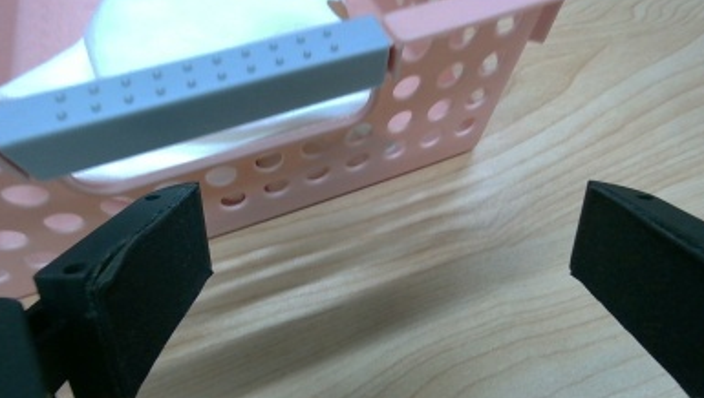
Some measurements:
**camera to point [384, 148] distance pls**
5.6 inches.

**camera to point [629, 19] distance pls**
8.9 inches.

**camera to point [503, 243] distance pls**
5.9 inches.

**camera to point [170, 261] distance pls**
3.0 inches.

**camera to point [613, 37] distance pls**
8.5 inches.

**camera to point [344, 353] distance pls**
5.1 inches.

